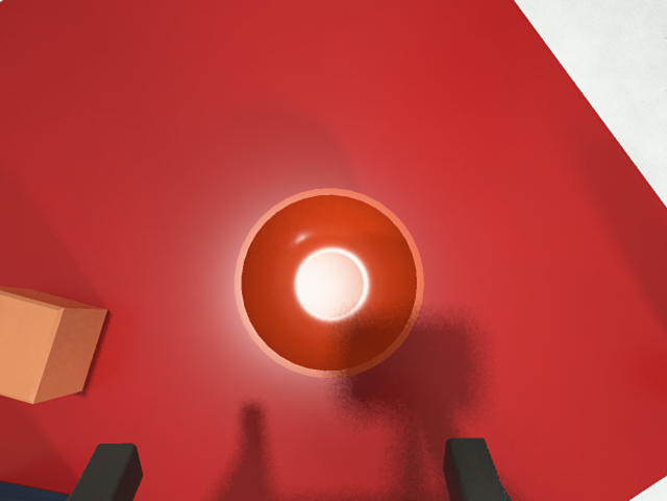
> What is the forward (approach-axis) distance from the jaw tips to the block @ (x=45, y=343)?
0.081 m ahead.
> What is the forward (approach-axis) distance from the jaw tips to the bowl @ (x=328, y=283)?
0.121 m ahead.
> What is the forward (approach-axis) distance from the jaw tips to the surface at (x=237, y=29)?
0.199 m ahead.
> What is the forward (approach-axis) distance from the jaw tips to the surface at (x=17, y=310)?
0.089 m ahead.
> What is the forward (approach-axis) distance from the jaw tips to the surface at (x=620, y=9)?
0.194 m ahead.
